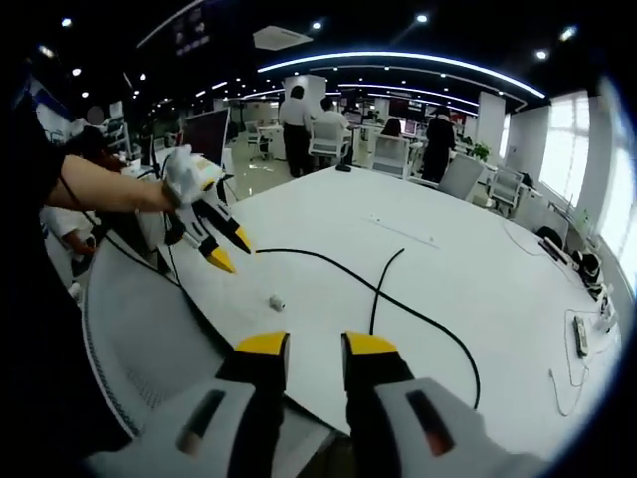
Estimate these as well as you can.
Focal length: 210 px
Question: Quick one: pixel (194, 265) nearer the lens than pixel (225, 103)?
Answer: yes

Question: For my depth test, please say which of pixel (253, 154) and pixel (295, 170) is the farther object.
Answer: Pixel (253, 154) is more distant.

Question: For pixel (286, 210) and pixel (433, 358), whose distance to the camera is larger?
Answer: That would be pixel (286, 210).

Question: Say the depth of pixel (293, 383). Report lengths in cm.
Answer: Maybe 27.4 centimetres.

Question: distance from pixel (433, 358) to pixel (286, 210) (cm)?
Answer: I'd say 65.1 centimetres.

